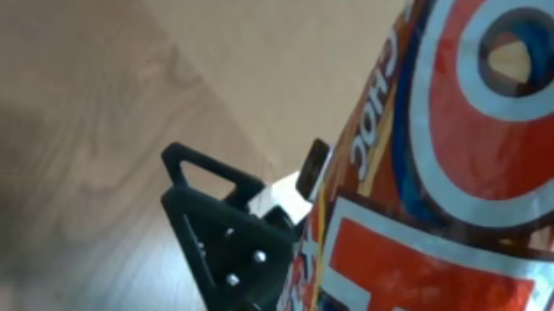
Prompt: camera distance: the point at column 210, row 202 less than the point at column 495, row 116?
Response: no

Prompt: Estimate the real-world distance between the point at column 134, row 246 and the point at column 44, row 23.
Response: 263 millimetres

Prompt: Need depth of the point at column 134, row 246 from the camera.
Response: 590 millimetres

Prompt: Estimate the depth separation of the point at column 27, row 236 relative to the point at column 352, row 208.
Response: 415 millimetres

